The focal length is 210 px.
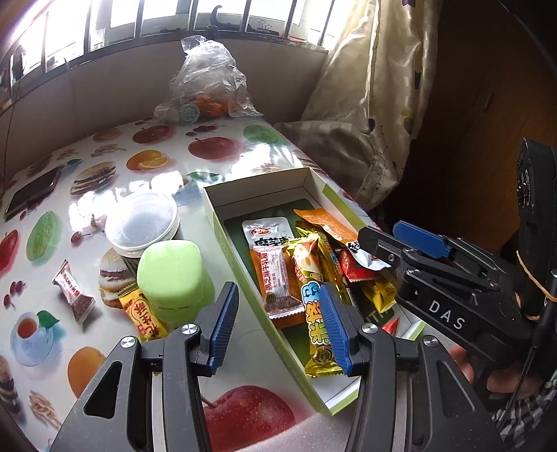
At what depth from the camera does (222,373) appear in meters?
0.144

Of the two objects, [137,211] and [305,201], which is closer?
[137,211]

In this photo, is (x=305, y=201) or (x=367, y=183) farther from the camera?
(x=367, y=183)

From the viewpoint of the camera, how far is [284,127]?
0.619m

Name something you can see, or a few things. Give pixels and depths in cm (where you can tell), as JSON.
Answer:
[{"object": "curtain", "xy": [376, 104], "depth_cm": 46.5}, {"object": "clear-lidded jar", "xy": [142, 222]}, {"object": "long yellow bar", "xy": [315, 313]}, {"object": "green-lidded jar", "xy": [173, 274], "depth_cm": 12.6}, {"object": "phone", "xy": [31, 194]}]

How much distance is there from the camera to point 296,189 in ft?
0.966

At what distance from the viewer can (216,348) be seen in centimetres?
7.2

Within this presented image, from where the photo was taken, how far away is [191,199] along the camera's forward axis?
10.05 inches

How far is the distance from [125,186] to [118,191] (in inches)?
0.52

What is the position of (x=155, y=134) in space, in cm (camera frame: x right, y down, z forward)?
(-24.9, -20.5, 35.3)

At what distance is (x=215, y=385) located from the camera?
0.136m

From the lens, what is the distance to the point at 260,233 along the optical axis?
0.228 metres

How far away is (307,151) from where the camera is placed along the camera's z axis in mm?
589

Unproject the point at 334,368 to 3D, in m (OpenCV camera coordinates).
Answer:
(0.047, 0.110, 0.147)

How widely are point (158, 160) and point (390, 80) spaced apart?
617 mm

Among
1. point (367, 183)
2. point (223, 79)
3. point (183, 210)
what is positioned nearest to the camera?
point (183, 210)

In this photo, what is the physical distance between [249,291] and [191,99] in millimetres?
413

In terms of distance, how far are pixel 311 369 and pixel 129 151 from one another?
1.407 ft
